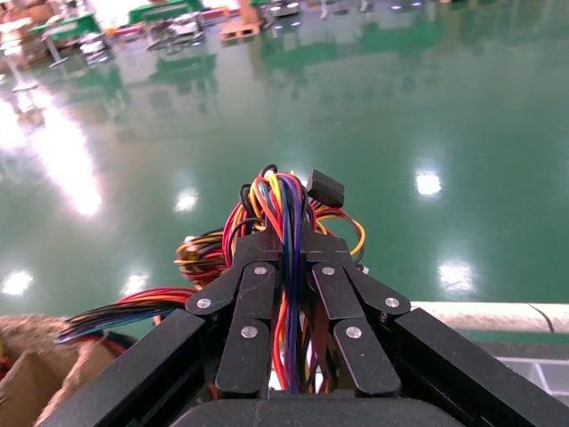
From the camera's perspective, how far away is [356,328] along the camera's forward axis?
91mm

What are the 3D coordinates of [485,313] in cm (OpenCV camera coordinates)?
(19.7, 9.9, 39.1)

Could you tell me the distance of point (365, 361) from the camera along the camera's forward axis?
8.1 centimetres

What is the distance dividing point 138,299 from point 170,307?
24 millimetres

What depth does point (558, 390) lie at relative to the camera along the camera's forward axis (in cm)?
38.2

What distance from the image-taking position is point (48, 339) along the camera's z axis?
0.331m

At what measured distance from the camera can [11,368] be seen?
12.99 inches

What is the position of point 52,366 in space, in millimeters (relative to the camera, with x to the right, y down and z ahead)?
(-216, 143, 344)

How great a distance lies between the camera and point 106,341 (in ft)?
1.027

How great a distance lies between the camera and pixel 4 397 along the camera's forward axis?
309 millimetres

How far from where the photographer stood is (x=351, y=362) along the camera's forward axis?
81 millimetres

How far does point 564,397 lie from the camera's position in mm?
384

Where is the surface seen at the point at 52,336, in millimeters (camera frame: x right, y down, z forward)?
(-207, 109, 329)
